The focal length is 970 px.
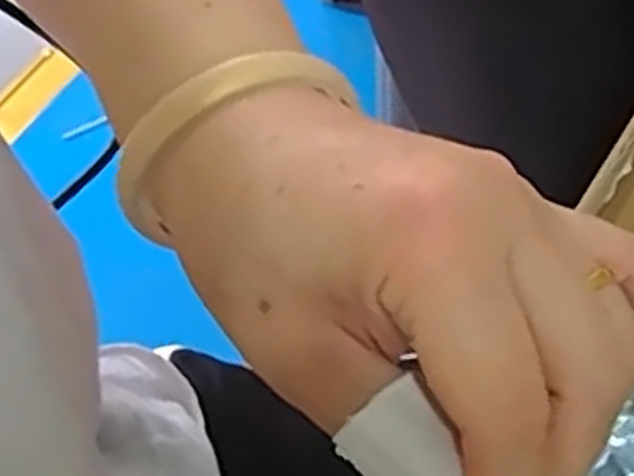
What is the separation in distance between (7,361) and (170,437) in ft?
0.43

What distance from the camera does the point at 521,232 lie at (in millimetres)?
203

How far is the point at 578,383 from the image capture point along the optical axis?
0.634 feet

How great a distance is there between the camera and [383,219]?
0.651ft

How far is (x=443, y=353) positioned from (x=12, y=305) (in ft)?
0.38

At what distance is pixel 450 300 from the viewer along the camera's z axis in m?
0.19

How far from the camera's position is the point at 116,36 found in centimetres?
27.4

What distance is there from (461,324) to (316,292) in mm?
34

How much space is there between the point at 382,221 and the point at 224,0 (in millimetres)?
88

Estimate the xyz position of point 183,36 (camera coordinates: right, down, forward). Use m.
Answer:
(-0.032, -0.050, 0.255)

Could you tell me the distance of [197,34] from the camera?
253 millimetres

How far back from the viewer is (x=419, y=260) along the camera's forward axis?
19.4 centimetres

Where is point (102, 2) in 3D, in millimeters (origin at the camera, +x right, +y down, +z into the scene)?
(-56, -63, 281)

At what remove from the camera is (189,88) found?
0.810ft

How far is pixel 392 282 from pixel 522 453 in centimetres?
4.4

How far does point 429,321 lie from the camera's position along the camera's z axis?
19.4cm

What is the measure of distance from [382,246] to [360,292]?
0.01 metres

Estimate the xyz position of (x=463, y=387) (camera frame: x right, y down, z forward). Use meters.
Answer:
(0.029, 0.030, 0.192)
